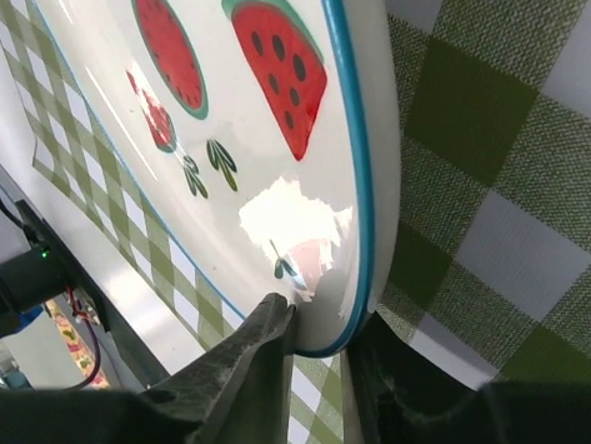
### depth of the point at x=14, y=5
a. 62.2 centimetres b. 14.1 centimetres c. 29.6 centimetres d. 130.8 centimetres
c.

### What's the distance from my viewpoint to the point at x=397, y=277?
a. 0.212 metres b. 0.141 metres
b.

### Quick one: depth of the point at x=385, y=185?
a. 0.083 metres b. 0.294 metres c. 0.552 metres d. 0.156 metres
a.

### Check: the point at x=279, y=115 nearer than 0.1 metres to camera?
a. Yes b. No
b.

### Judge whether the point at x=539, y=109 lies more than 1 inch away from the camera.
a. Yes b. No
a.

